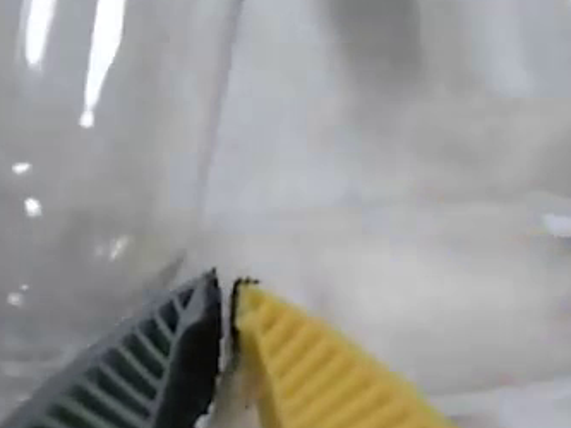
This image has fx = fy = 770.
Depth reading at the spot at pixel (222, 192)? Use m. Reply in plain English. 0.129 meters, roughly.
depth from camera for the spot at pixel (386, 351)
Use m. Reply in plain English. Somewhere near 0.135 meters.
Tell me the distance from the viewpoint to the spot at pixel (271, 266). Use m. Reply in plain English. Approximately 0.132 meters.
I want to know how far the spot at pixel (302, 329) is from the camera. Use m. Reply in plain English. Looks like 0.117 meters.
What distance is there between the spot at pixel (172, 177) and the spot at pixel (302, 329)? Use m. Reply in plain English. About 0.034 meters apart.
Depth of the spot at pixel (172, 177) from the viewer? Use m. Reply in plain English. The spot at pixel (172, 177) sits about 0.129 meters away.
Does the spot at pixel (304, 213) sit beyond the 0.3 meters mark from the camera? nope
